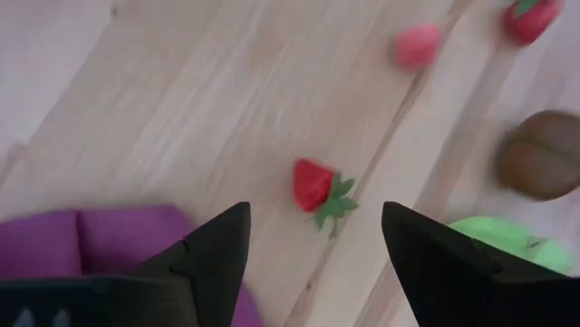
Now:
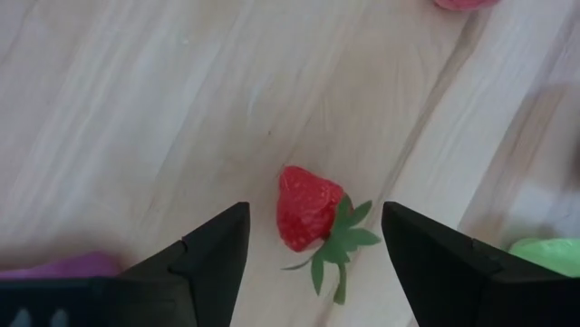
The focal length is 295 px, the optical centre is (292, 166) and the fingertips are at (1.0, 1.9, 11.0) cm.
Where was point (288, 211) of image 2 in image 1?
[300, 187]
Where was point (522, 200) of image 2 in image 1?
[457, 191]
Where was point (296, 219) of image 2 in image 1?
[305, 192]
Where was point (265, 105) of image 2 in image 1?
[287, 119]
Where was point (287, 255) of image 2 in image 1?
[299, 213]
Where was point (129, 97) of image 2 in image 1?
[201, 110]
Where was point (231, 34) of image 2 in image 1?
[268, 74]
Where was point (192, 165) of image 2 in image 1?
[238, 154]
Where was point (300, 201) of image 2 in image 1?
[307, 181]
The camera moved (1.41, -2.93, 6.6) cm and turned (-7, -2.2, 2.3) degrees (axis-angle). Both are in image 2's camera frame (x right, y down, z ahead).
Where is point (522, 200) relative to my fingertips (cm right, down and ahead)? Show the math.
Match in image 1: (457, 191)
Lens distortion: small
Without the rotation = (457, 191) rotated by (7, 2.2, -2.3) degrees = (472, 148)
Disparity in y = 148 - 200 = -52 px
Pixels from centre = 148 - 166 = -18 px
Depth = (focal length * move down - pixels from centre * move ahead) / disparity = (295 * (-2.93) - (-18) * 6.6) / (-52) = (-864.35 - (-118.8)) / (-52) = -745.55 / (-52) = 14.3 cm
Right of the camera: about 11.3 cm
Down from the camera: about 1.7 cm
Offset = (right, down, depth) - fingertips = (11.3, 1.7, 14.3) - (1.0, 1.9, 11.0) = (10.3, -0.2, 3.3) cm
Is that point where the fingertips would close? no
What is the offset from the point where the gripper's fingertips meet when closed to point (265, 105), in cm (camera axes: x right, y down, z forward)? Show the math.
Match in image 1: (287, 119)
Lens distortion: small
Without the rotation = (287, 119) rotated by (7, 2.2, -2.3) degrees = (296, 81)
Disparity in x = 296 - 265 = 31 px
Pixels from centre = 296 - 292 = 4 px
Depth = (focal length * move right - pixels from centre * move ahead) / disparity = (295 * 1.41 - 4 * 6.6) / 31 = (415.95 - 26.4) / 31 = 389.55 / 31 = 12.6 cm
Right of the camera = (x - centre x) * depth / focal length = (265 - 292) * 12.6 / 295 = -1.2 cm
Down from the camera = (y - centre y) * depth / focal length = (105 - 166) * 12.6 / 295 = -2.6 cm
Offset = (right, down, depth) - fingertips = (-1.2, -2.6, 12.6) - (1.0, 1.9, 11.0) = (-2.2, -4.5, 1.6) cm
Is that point where the fingertips would close? no
